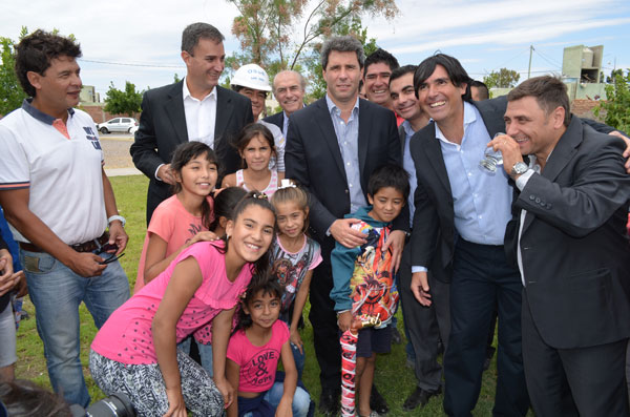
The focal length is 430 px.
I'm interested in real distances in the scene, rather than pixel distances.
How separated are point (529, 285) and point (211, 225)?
7.39ft

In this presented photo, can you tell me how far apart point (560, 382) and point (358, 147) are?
221 centimetres

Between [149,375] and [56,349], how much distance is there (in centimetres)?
102

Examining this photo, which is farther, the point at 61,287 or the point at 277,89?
the point at 277,89

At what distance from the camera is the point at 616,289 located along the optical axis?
2.44m

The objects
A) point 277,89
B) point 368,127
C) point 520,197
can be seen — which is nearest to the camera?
point 520,197

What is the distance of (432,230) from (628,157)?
1.45 m

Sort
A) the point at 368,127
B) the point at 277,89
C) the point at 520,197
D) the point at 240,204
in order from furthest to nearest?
the point at 277,89 → the point at 368,127 → the point at 240,204 → the point at 520,197

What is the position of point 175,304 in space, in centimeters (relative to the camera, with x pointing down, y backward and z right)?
(54, -246, -79)

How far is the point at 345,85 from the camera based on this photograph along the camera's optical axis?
3607mm

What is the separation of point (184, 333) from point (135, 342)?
0.38 metres

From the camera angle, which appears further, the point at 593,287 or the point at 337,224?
the point at 337,224

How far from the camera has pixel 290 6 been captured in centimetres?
1791

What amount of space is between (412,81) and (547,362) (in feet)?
8.25

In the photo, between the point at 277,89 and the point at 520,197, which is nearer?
the point at 520,197

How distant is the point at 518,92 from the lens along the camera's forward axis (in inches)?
101

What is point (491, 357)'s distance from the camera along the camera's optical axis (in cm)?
451

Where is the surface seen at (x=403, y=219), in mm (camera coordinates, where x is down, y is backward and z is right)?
(88, -3605, 741)

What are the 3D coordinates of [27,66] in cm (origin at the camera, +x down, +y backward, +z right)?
(-97, -294, -196)

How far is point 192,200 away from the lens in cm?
322

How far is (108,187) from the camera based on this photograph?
375 centimetres

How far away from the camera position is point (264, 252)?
2.80m

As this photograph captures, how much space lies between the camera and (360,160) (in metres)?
3.60
